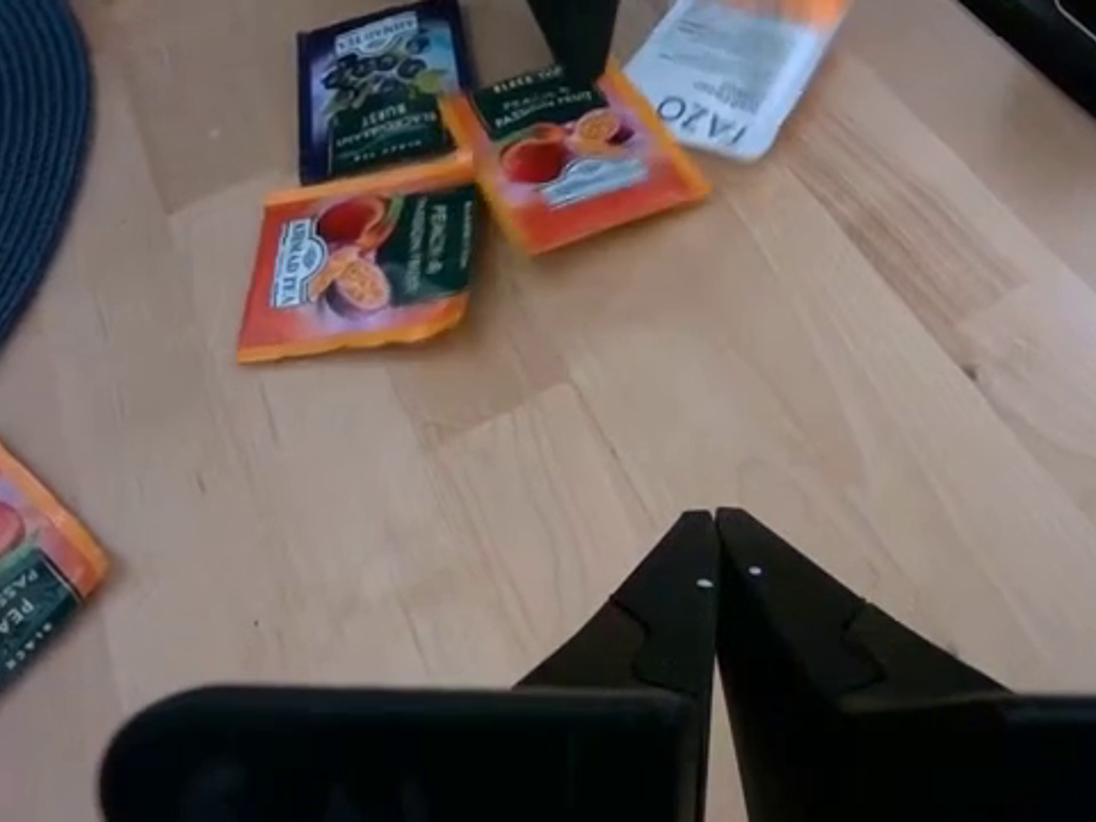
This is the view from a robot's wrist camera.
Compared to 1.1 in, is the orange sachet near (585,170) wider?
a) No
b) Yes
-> b
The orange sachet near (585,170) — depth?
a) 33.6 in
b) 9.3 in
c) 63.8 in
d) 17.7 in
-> b
